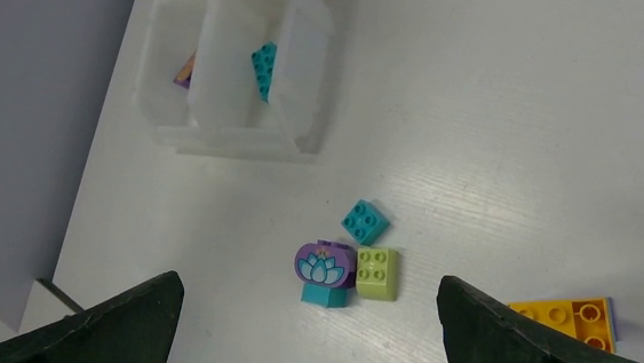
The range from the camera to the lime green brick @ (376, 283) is 41 cm.
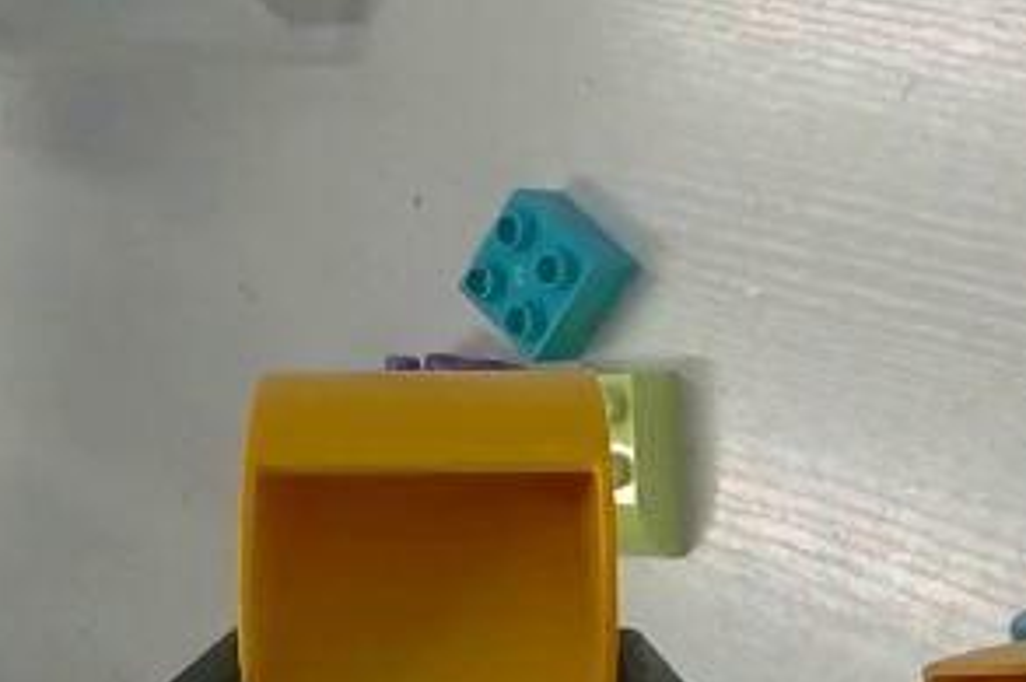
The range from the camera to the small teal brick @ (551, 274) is 34 cm.
